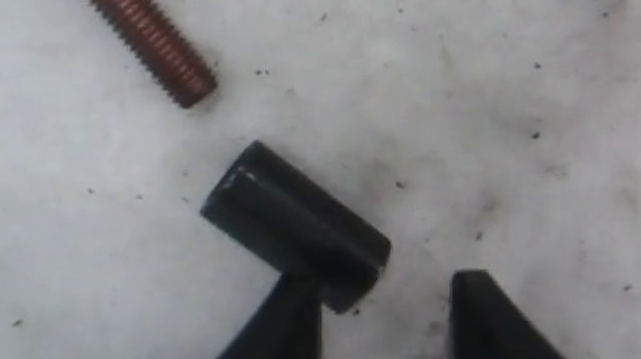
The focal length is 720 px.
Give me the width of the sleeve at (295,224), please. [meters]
0.017 meters.

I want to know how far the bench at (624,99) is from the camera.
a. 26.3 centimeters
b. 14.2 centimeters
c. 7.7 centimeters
b

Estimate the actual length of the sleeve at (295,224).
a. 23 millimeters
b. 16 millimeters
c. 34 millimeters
c

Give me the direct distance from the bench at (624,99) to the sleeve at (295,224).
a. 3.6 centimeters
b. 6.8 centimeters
b

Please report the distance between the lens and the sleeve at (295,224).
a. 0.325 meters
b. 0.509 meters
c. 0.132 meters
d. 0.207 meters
c

